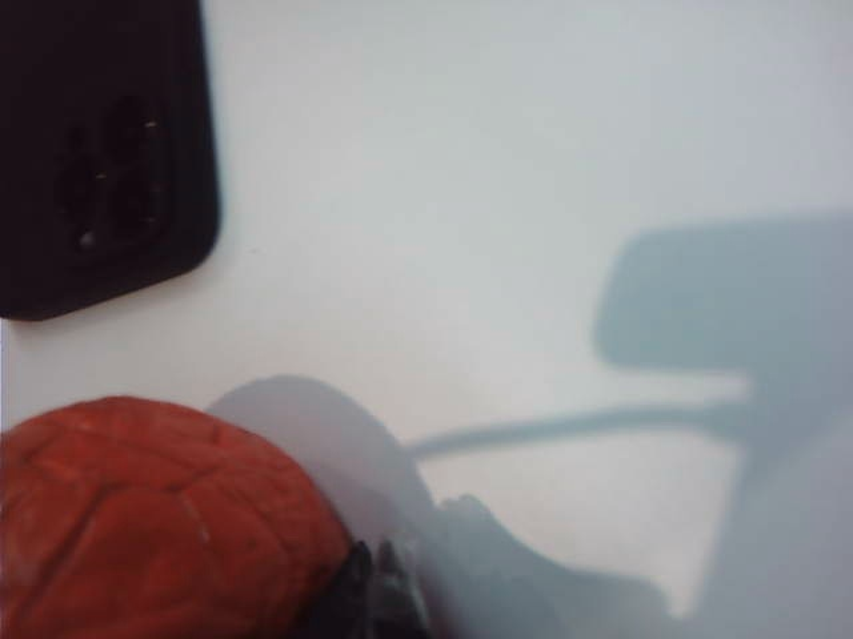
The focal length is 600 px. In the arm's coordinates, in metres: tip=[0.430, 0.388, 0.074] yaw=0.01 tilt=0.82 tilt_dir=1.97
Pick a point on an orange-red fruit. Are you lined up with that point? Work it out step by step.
Orange-red fruit: pixel (155, 522)
Where the gripper would land if it went straight down: (428, 535)
Gap right in the image ≈ -0.019 m
Gap up in the image ≈ 0.006 m
Image right, in the arm's axes = (cos(yaw), sin(yaw)) = (cos(0.01), sin(0.01)) = (1.000, 0.010)
Image up, in the arm's axes = (-sin(yaw), cos(yaw)) = (-0.010, 1.000)
Move = gap right * image right + gap up * image up = -0.019 * (1.000, 0.010) + 0.006 * (-0.010, 1.000) = (-0.019, 0.006) m
Goal = tip + move = (0.430, 0.388) + (-0.019, 0.006) = (0.411, 0.394) m
Distance to move = sqrt((-0.019)^2 + 0.006^2) = 0.01992 m
Lined up (within 0.02 m)? 0.01992 < 0.02, so yes
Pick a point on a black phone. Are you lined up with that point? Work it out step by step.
Black phone: pixel (111, 209)
Where the gripper would land if it went straight down: (428, 535)
Gap right in the image ≈ -0.079 m
Gap up in the image ≈ 0.071 m
Image right, in the arm's axes = (cos(yaw), sin(yaw)) = (cos(0.01), sin(0.01)) = (1.000, 0.010)
Image up, in the arm's axes = (-sin(yaw), cos(yaw)) = (-0.010, 1.000)
Move = gap right * image right + gap up * image up = -0.079 * (1.000, 0.010) + 0.071 * (-0.010, 1.000) = (-0.080, 0.070) m
Goal = tip + move = (0.430, 0.388) + (-0.080, 0.070) = (0.350, 0.458) m
Distance to move = sqrt((-0.080)^2 + 0.070^2) = 0.106 m
Lined up (within 0.02 m)? 0.106 >= 0.02, so no
